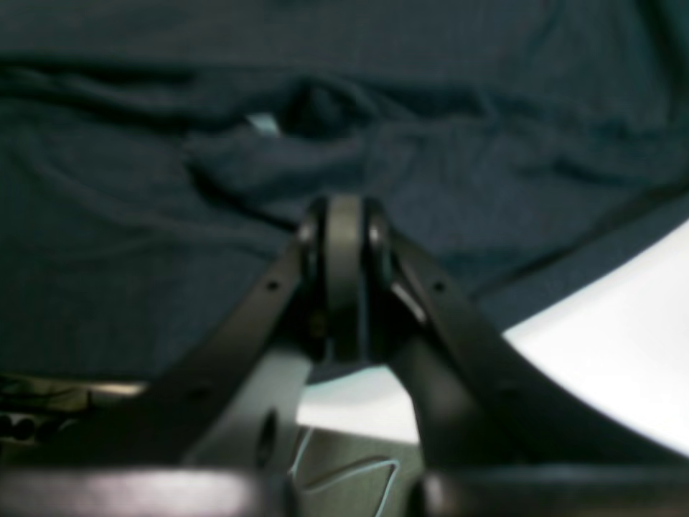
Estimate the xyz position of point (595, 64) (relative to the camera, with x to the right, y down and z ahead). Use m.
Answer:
(0.160, -0.124, 0.245)

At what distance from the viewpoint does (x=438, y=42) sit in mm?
240

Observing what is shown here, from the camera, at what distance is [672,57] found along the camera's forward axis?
251 mm

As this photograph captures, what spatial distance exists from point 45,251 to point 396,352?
0.171 metres

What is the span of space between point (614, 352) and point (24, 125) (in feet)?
1.020

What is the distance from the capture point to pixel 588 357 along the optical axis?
18.6 centimetres

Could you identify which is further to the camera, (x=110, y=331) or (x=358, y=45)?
(x=358, y=45)

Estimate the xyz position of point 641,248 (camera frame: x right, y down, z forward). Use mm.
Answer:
(156, -5, 200)

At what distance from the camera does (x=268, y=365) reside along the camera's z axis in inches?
2.71

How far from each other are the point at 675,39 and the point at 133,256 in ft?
1.172

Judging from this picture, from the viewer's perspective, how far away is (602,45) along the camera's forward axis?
0.252m

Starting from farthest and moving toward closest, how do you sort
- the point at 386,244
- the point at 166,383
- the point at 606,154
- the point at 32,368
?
1. the point at 606,154
2. the point at 32,368
3. the point at 386,244
4. the point at 166,383

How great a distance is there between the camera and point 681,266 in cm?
20.6

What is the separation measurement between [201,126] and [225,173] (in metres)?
0.036

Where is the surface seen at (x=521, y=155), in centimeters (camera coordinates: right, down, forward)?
(9.8, -5.7, 21.5)

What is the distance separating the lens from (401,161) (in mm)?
206

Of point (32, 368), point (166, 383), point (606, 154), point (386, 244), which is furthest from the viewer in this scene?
point (606, 154)

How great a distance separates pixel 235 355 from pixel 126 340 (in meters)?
0.129

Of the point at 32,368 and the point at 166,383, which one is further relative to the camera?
the point at 32,368

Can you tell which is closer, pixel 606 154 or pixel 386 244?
pixel 386 244

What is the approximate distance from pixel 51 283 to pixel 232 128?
108 millimetres

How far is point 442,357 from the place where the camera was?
68 millimetres

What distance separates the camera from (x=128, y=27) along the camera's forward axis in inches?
8.67
